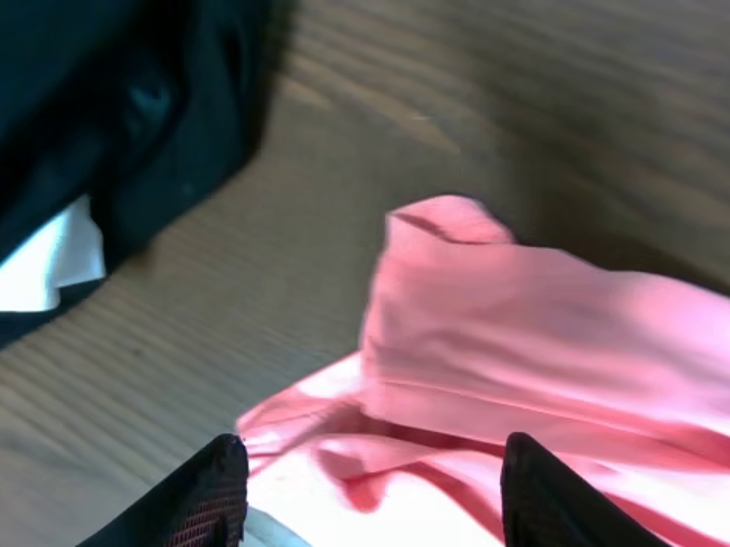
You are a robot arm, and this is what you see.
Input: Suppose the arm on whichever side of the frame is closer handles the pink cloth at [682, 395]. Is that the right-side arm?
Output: Yes
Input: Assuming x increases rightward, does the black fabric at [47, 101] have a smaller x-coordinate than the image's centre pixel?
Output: Yes
